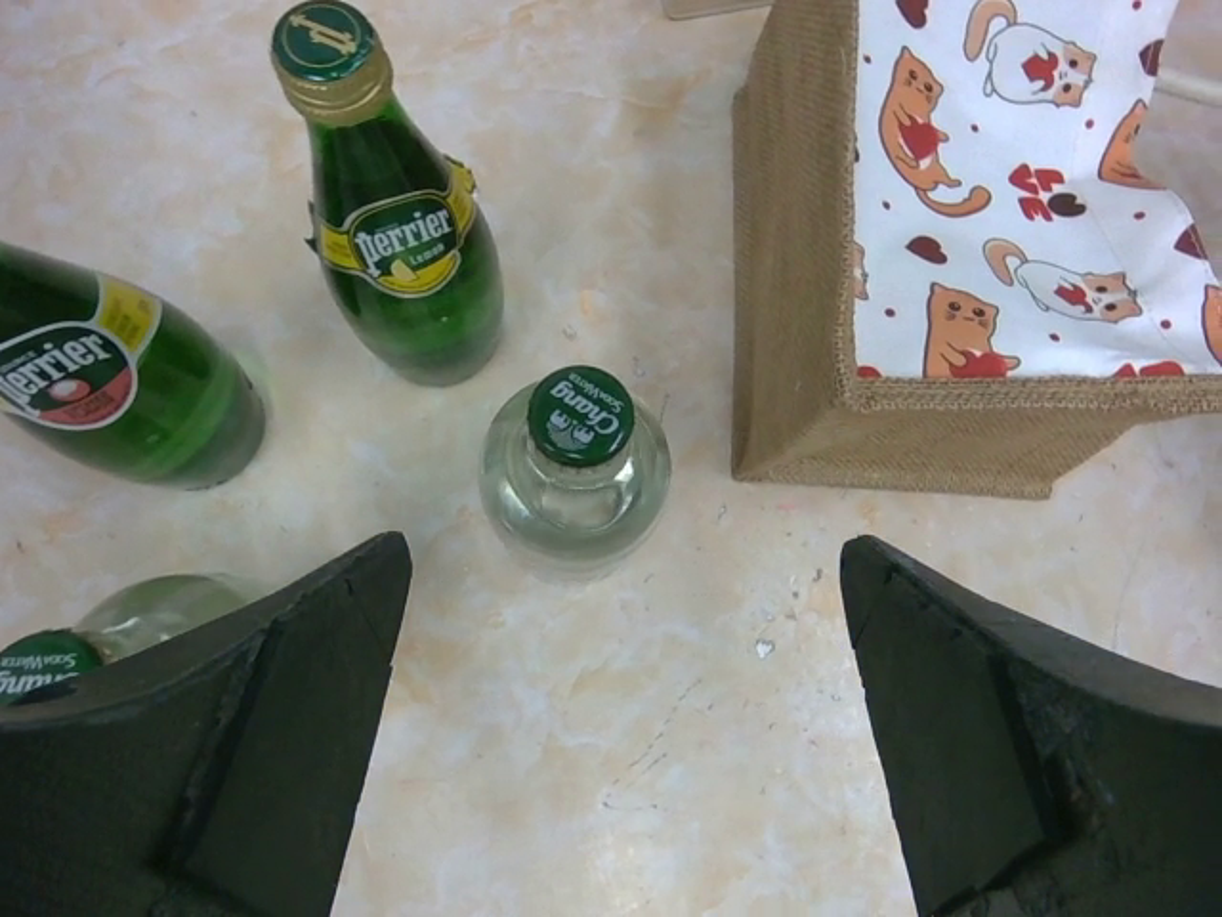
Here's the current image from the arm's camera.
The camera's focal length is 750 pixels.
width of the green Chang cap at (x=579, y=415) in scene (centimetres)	2.6
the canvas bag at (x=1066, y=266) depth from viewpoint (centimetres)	28.3
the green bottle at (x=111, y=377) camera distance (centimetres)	23.5
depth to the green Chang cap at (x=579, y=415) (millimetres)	185
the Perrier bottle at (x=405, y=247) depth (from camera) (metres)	0.244
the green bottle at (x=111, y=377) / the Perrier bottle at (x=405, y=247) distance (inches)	4.0
